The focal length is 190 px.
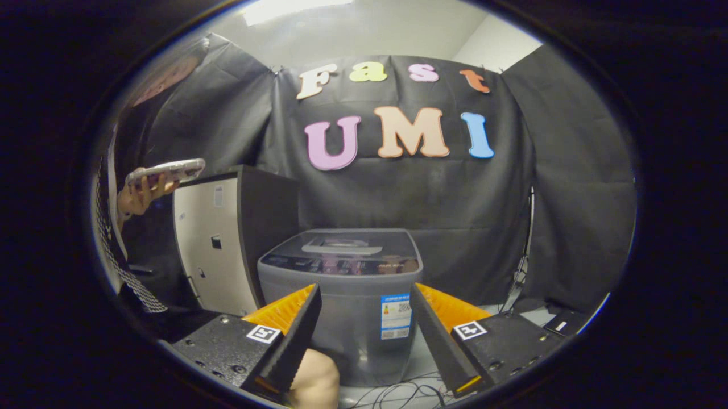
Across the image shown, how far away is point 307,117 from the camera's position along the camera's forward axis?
77.0 cm

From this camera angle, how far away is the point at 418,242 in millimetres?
723

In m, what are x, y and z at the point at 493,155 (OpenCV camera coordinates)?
(0.588, -0.306, 0.709)

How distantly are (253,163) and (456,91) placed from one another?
1.20 meters

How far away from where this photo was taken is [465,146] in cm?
71.6

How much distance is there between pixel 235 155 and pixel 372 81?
0.84 m

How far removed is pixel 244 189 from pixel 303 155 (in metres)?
0.49

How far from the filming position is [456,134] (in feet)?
2.36

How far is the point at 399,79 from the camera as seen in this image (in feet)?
2.43

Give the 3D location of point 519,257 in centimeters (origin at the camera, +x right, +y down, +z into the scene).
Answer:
(77.8, 27.3, 70.9)

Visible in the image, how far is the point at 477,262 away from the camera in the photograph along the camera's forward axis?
0.71 m

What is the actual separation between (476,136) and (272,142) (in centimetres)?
100.9

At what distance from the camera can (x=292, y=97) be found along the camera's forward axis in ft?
2.64

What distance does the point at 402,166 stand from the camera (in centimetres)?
72.7
